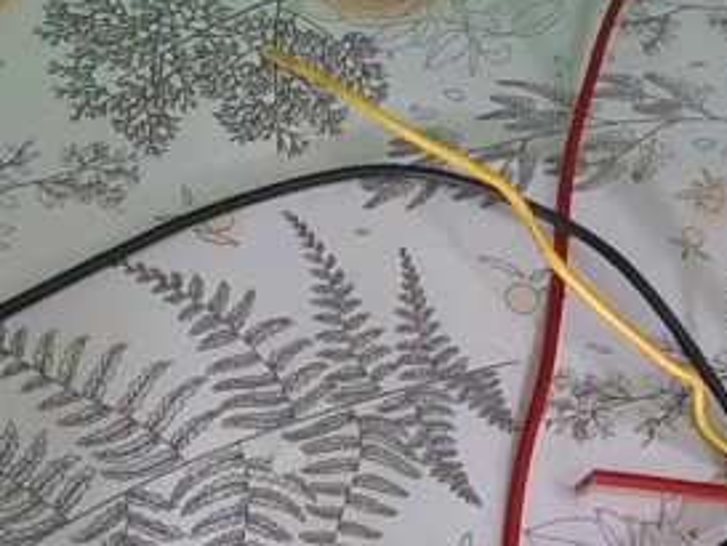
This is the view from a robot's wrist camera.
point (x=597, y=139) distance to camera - 27.0cm
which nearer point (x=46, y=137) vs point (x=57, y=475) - point (x=57, y=475)
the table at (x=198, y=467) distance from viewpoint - 21.2cm
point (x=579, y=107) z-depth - 26.2cm
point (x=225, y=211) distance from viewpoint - 23.8cm
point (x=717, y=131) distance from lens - 28.0cm
